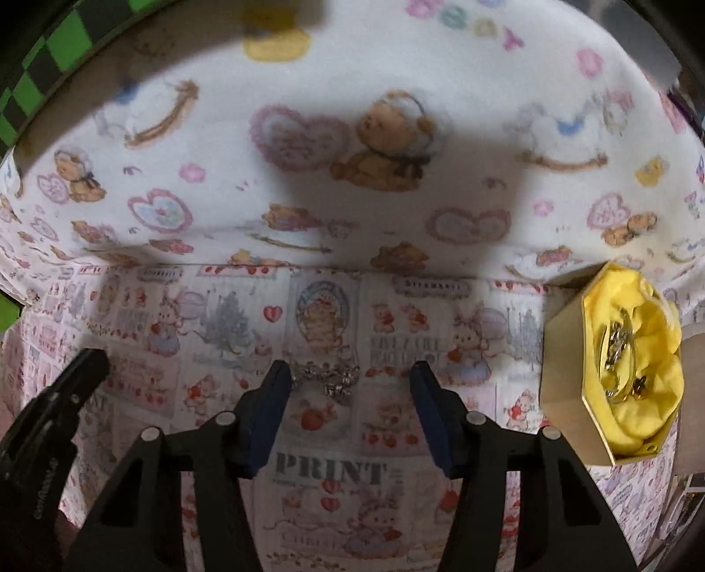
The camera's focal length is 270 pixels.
- Say how far the gold hexagonal box near (568,352) is from the spot at pixel (185,327). Report lengths in centimetres. Just the number.
= 21.0
- how far away is the spot at pixel (525,270) from the camera in this shot
Report lengths in centimetres. Just the number.
= 12.6
- Are the camera and the gold hexagonal box near (568,352) separated by more than 5 cm?
= yes
- Depth of the spot at pixel (376,469) from the viewer, in centimetres? Just the number.
= 10.8
